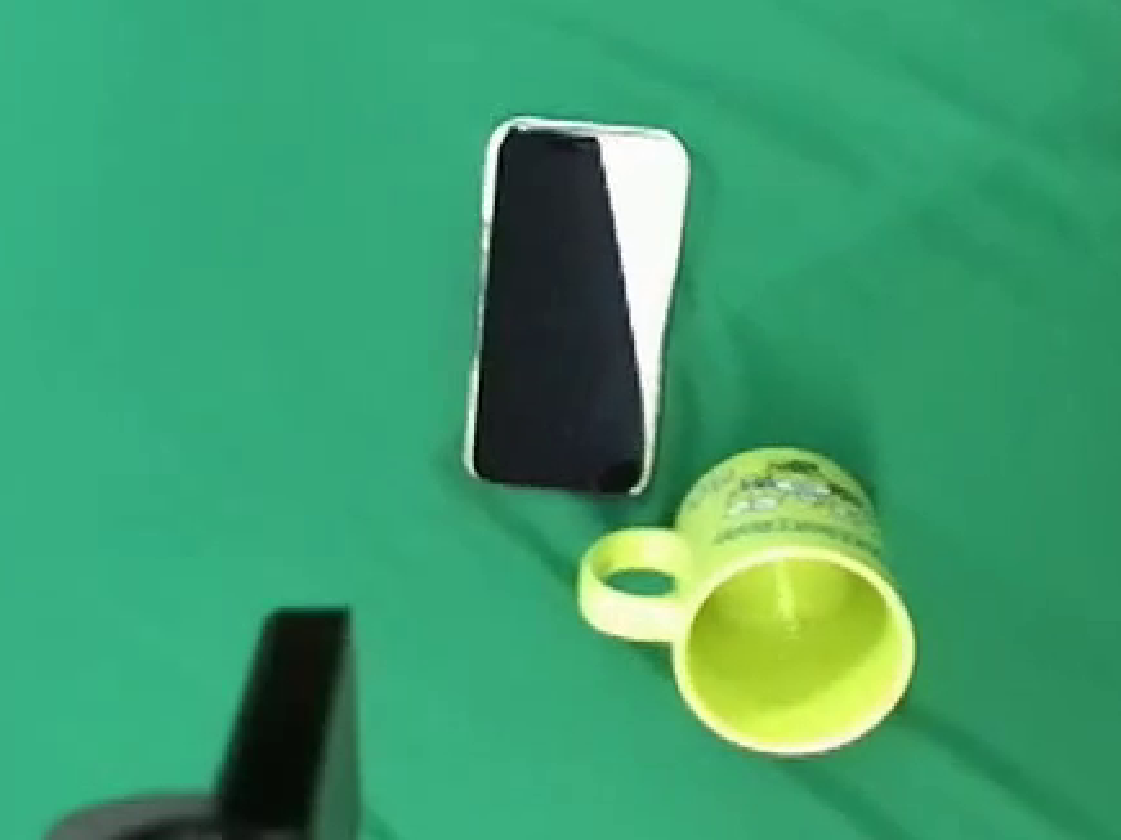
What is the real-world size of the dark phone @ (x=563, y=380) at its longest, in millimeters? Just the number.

142

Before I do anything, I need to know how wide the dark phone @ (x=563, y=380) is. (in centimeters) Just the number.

6.1

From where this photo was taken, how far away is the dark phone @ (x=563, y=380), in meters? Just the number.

0.743

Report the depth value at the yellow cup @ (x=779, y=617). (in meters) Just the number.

0.747

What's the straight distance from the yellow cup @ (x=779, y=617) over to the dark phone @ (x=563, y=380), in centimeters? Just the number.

12.7

